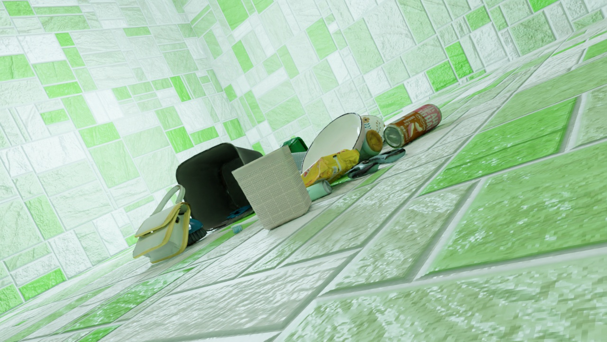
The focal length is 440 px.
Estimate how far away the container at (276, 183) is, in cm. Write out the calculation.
Endpoints: (259, 157), (289, 221)
Actual span ≈ 11.5 cm
Span in the image = √((289 - 259)² + (221 - 157)²) = 71 px
Depth = focal length × actual span / span in the image = 440 × 11.5 / 71 = 71.3 cm
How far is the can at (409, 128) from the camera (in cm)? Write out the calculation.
Endpoints: (384, 140), (440, 110)
Actual span ≈ 14.2 cm
Span in the image = √((440 - 384)² + (140 - 110)²) = 64 px
Depth = focal length × actual span / span in the image = 440 × 14.2 / 64 = 97.6 cm
